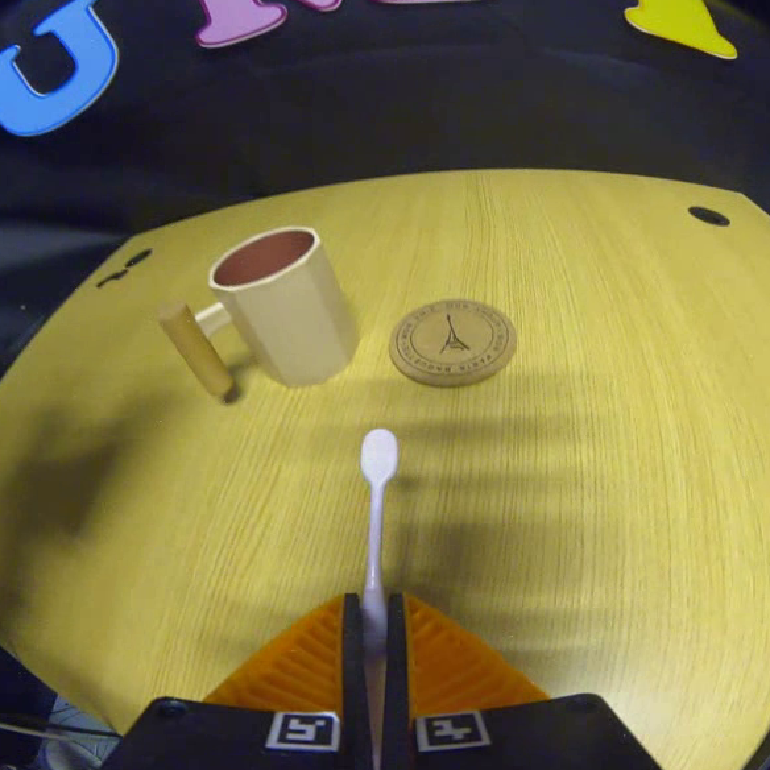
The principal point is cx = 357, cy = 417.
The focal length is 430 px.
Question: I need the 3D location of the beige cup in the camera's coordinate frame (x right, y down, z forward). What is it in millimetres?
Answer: (-49, -91, 241)

